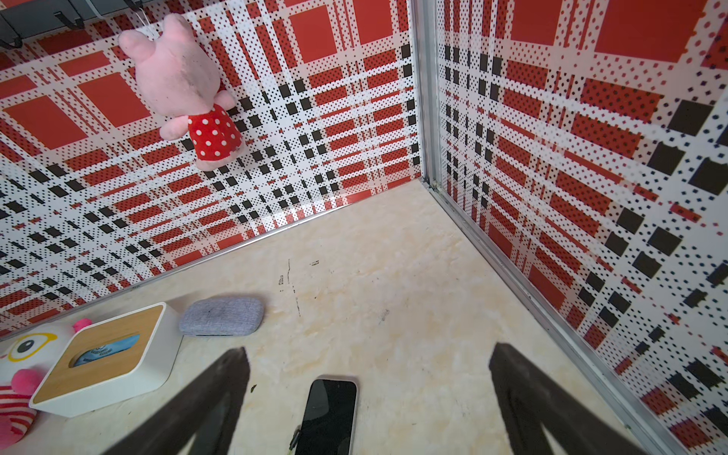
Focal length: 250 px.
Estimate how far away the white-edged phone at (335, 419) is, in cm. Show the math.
True span ≈ 7.0 cm
Edges: (303, 415), (354, 422)
Apparent span = sqrt((354 - 303)^2 + (422 - 415)^2) = 51 px
Depth = focal length * true span / apparent span = 250 * 7.0 / 51 = 34.3 cm
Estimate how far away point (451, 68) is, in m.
0.481
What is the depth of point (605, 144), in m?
0.261
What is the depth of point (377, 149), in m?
0.637
